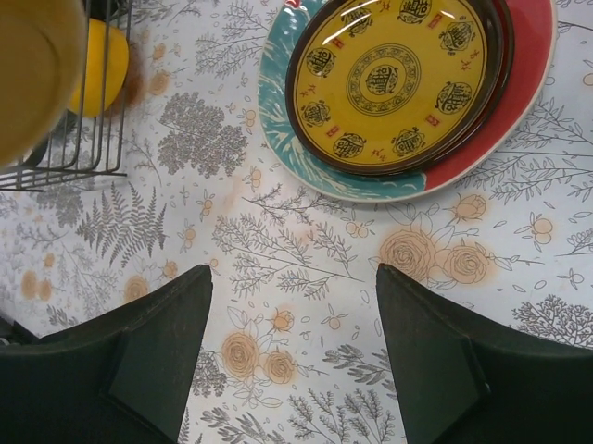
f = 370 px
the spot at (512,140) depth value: 0.24 m
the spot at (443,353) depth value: 0.08 m
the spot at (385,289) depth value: 0.14 m
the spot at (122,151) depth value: 0.43 m
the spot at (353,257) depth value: 0.29 m
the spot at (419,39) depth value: 0.25 m
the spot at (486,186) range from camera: 0.25 m
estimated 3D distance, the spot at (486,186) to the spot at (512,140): 0.03 m
